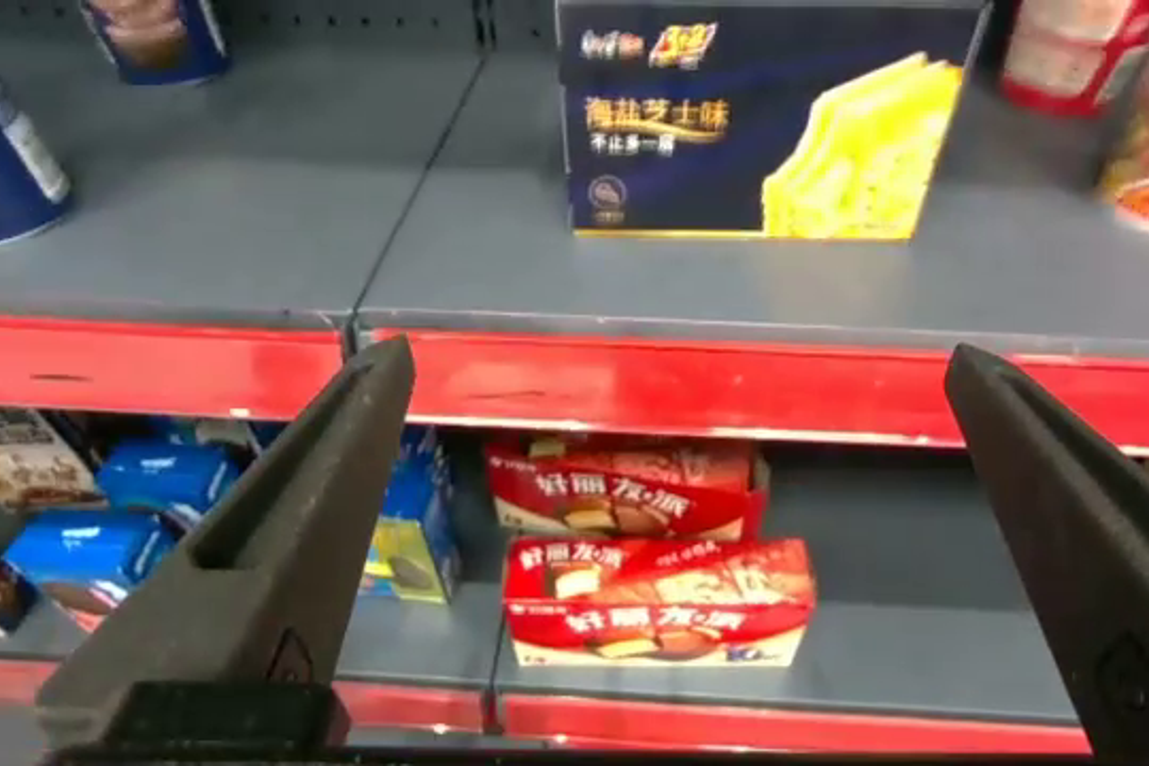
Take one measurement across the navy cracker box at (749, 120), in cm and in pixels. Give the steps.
Physical span ≈ 15.4 cm
Endpoints: (564, 120), (950, 120)
Span in the image = 950 - 564 = 386 px
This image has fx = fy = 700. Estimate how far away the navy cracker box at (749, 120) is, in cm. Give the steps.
Depth = focal length × physical span / span in the image = 700 × 15.4 / 386 = 27.9 cm
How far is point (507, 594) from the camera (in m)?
0.509
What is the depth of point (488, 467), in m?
0.612
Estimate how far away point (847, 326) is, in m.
0.279
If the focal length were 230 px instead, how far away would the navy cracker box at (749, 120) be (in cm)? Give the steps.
Depth = focal length × physical span / span in the image = 230 × 15.4 / 386 = 9.2 cm
